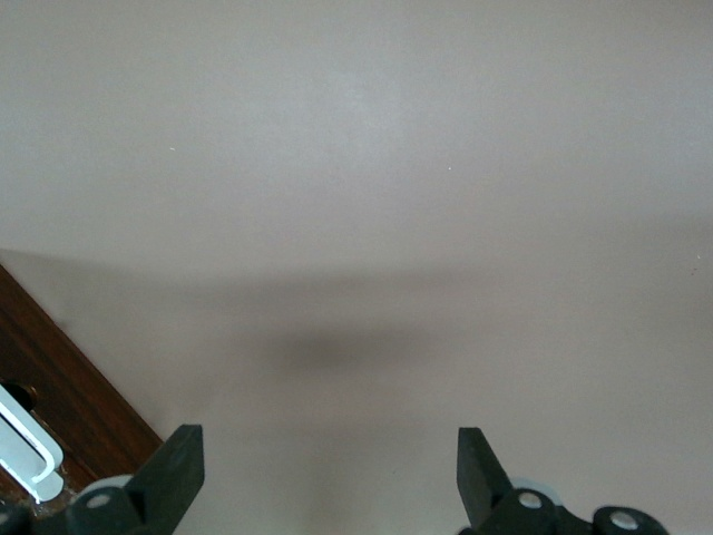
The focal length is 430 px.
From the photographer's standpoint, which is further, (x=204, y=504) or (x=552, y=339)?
(x=204, y=504)

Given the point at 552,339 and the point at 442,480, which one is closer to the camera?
the point at 552,339

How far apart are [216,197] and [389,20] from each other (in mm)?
289

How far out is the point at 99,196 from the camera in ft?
1.725

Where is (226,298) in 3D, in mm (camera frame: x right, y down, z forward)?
(-172, 32, 560)

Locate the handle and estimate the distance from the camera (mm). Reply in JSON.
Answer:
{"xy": [28, 445], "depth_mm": 412}

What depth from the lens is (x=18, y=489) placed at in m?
0.420

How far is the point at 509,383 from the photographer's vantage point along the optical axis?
23.59 inches

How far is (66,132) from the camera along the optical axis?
19.99 inches

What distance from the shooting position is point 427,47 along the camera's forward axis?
49.6 cm

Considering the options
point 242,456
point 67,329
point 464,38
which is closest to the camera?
point 464,38

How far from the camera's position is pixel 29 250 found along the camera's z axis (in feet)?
1.769

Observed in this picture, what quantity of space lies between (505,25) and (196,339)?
0.541 m

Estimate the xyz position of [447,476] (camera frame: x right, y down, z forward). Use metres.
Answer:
(0.129, 0.298, 0.632)

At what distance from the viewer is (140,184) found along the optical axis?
0.524m

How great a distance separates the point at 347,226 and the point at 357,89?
6.37 inches

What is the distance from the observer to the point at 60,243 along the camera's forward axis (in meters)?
0.538

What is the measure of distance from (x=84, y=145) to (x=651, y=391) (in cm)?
81.4
